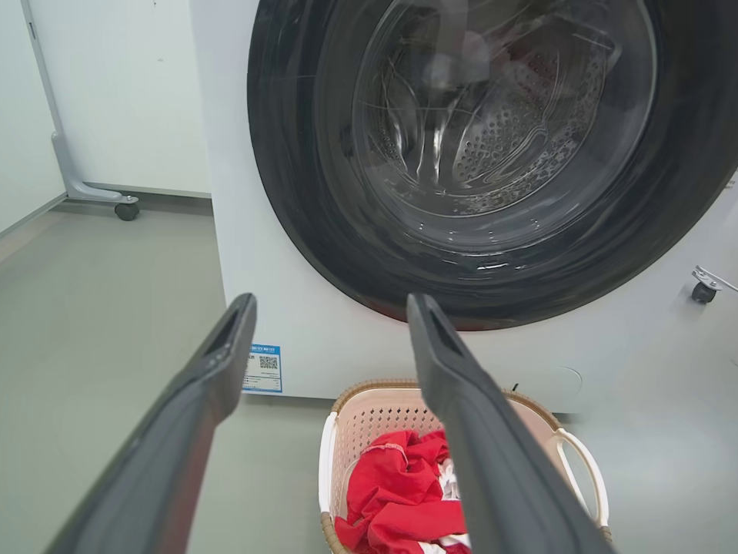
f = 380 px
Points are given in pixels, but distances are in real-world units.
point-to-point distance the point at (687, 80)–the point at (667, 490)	0.613 m.
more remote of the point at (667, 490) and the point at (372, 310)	The point at (667, 490).
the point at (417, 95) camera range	0.407 m.
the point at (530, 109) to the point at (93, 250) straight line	1.070 m.
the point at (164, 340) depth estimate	0.717 m.
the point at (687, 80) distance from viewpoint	0.376 m.
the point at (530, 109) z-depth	0.432 m.
